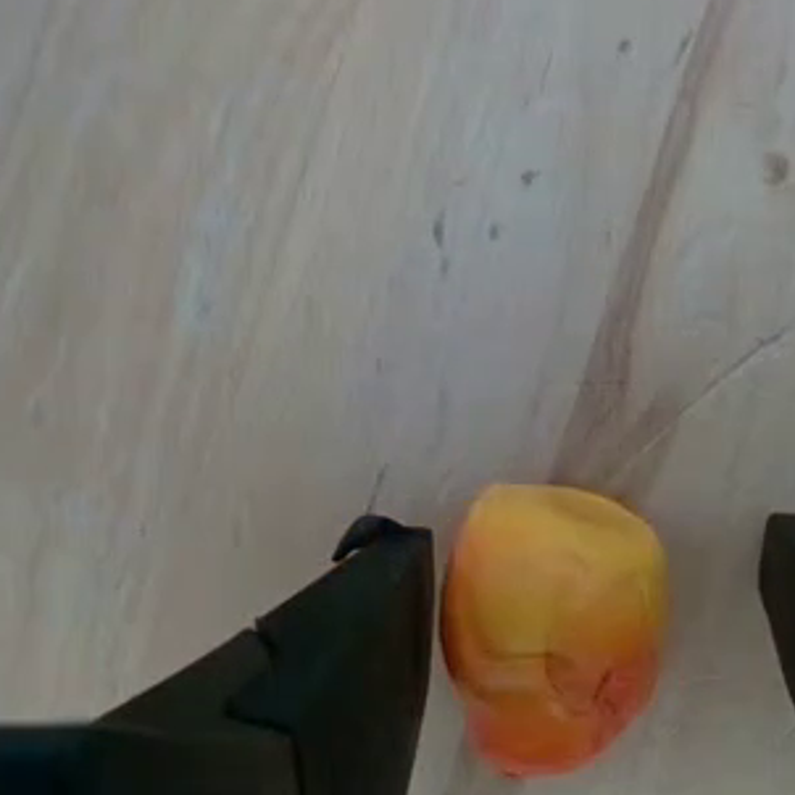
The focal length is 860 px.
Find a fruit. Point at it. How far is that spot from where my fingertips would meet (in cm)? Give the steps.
Where the fingertips would meet: at (596, 547), depth ≈ 11.0 cm
Fruit: at (554, 601), depth ≈ 9.4 cm
Ahead = object depth - fingertip depth = 9.4 - 11.0 = -1.6 cm
Right of the fingertips ≈ -0.6 cm
Down from the fingertips ≈ 0.3 cm
Total distance = √(ahead² + right² + down²) = √((-1.6)² + (-0.6)² + 0.3²) = 1.7 cm
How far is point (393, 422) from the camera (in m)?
0.12
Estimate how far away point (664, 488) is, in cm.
11.1
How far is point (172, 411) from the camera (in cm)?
12.3
